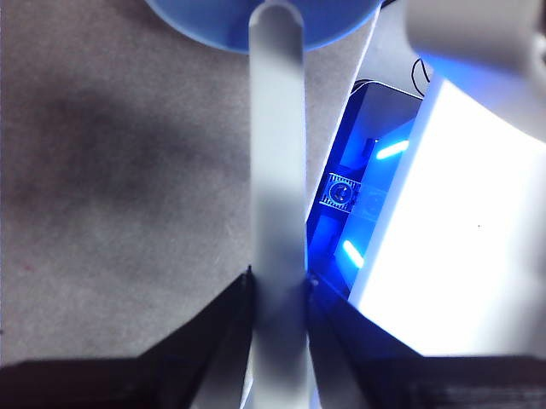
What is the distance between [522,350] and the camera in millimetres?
259

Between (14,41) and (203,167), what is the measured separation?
0.127 metres

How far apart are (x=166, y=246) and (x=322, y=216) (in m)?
0.720

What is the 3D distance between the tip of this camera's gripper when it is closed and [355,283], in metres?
0.142

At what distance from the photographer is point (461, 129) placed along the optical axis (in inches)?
9.48

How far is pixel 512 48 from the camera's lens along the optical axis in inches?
5.83

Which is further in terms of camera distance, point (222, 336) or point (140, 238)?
point (140, 238)

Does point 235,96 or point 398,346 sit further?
point 235,96

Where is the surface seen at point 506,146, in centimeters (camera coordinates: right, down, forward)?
(14.2, -3.7, 24.4)

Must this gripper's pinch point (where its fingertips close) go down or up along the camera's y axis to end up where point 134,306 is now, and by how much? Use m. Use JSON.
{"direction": "down", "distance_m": 0.035}

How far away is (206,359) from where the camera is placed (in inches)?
3.10

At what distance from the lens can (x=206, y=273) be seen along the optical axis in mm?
239

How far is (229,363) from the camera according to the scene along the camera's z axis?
9.6 cm

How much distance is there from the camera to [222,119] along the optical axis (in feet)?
0.760

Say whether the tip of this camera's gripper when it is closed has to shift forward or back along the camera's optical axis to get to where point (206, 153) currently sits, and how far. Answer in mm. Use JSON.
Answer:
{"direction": "forward", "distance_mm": 100}

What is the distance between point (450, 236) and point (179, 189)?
0.172 m

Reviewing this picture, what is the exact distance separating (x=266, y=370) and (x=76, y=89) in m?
0.194

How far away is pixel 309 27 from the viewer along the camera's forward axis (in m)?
0.207

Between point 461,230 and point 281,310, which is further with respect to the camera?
point 461,230

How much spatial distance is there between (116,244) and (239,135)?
0.098 metres

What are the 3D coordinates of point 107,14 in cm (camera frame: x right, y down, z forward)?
(-9.8, -10.9, 22.2)

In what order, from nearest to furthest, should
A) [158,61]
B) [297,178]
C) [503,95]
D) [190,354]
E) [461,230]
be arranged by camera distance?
1. [190,354]
2. [297,178]
3. [503,95]
4. [158,61]
5. [461,230]

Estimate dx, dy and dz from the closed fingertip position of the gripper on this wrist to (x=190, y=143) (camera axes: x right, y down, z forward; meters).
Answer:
(-0.053, -0.064, 0.099)

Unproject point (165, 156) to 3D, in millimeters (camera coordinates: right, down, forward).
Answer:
(-68, -29, 231)

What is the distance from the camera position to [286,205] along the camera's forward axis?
0.117 metres

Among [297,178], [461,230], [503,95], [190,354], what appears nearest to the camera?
[190,354]

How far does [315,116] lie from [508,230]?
5.66 inches
